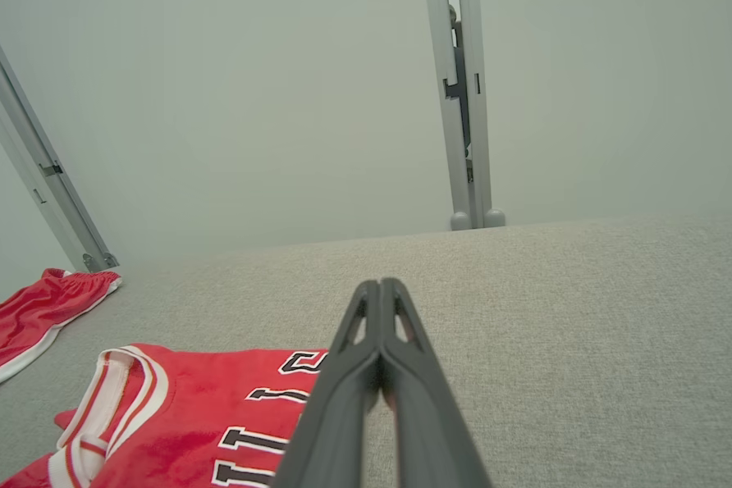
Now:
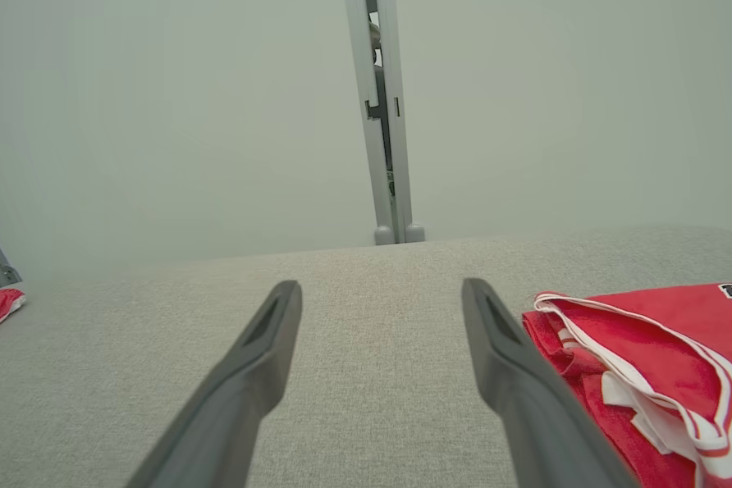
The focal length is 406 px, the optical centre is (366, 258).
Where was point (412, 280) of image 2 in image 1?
[502, 267]
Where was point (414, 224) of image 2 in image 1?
[494, 209]
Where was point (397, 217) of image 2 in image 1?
[475, 203]
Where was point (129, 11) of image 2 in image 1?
[209, 5]
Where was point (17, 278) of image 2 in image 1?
[115, 263]
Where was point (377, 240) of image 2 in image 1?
[453, 226]
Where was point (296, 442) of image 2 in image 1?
[382, 436]
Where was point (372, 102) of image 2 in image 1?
[450, 81]
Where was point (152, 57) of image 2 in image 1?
[231, 48]
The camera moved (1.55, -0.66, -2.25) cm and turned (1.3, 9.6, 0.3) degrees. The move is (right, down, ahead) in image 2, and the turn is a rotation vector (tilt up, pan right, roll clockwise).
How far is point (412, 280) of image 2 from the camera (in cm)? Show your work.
In image 1: (502, 267)
Lens distortion: small
With the camera's turn undone = (502, 267) rotated by (-1.3, -9.6, -0.3) degrees = (430, 275)
Disparity in x = 430 − 412 = 18 px
Pixels from centre = 430 − 366 = 64 px
Depth = (focal length × move right − pixels from centre × move ahead) ÷ disparity = (406 × 1.55 − 64 × (-2.25)) ÷ 18 = (629.3 − (-144)) ÷ 18 = 773.3 ÷ 18 = 43.0 cm
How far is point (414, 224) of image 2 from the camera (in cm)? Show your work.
In image 1: (494, 209)
Lens distortion: small
With the camera's turn undone = (494, 209) rotated by (-1.3, -9.6, -0.3) degrees = (422, 220)
Disparity in x = 422 − 414 = 8 px, too small to triangulate
Depth ≈ 88.8 cm
